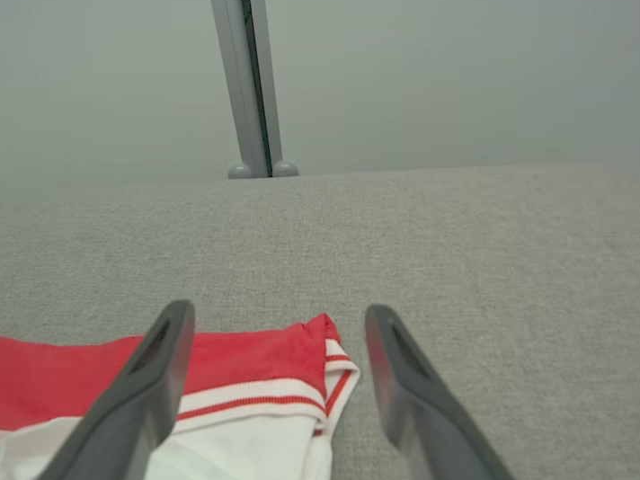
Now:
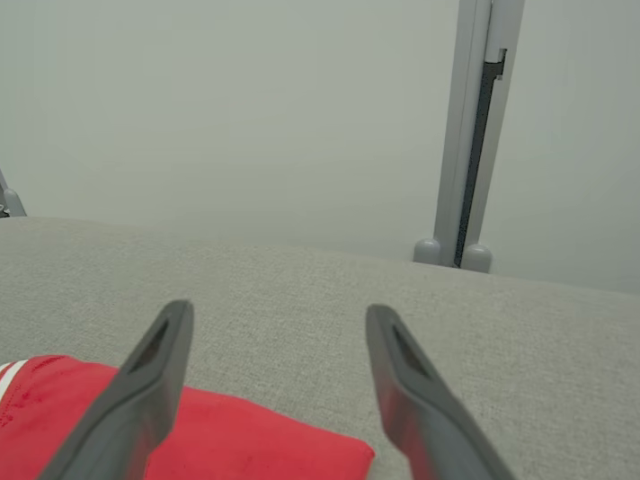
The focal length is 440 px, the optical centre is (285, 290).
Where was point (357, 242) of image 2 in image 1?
[172, 179]
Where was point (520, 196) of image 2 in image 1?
[305, 104]
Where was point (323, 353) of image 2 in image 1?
[58, 275]
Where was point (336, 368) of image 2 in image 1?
[68, 284]
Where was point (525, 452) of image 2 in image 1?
[226, 314]
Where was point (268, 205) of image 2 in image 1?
[72, 157]
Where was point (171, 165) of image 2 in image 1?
out of view
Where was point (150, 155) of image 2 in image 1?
out of view
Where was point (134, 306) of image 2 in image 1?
out of view
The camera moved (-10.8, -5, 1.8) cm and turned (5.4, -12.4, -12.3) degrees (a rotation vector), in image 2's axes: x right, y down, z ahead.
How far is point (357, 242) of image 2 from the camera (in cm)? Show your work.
In image 1: (172, 179)
Lens distortion: small
Corrected for the turn = (172, 179) rotated by (-5.4, 12.4, 12.3) degrees = (291, 214)
Parallax in x = 291 - 357 = -66 px
Pixels from centre = 291 - 285 = 6 px
Depth = (focal length × move right - pixels from centre × move ahead) / parallax = (440 × (-10.8) - 6 × 1.8) / (-66) = (-4752 - 10.8) / (-66) = -4762.8 / (-66) = 72.2 cm
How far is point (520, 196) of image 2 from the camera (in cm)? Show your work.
In image 1: (305, 104)
Lens distortion: small
Corrected for the turn = (305, 104) rotated by (-5.4, 12.4, 12.3) degrees = (436, 163)
Parallax in x = 436 - 520 = -84 px
Pixels from centre = 436 - 285 = 151 px
Depth = (focal length × move right - pixels from centre × move ahead) / parallax = (440 × (-10.8) - 151 × 1.8) / (-84) = (-4752 - 271.8) / (-84) = -5023.8 / (-84) = 59.8 cm
